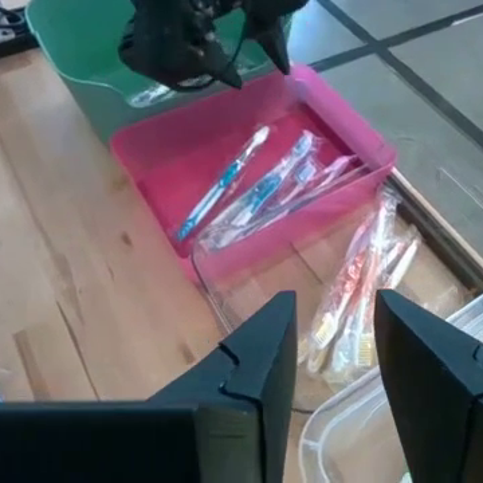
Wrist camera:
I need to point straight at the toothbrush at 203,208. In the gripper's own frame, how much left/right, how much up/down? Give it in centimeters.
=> Move 12.1 cm left and 8.2 cm down.
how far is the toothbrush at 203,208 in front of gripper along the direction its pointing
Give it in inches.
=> Close to 14.2 in.
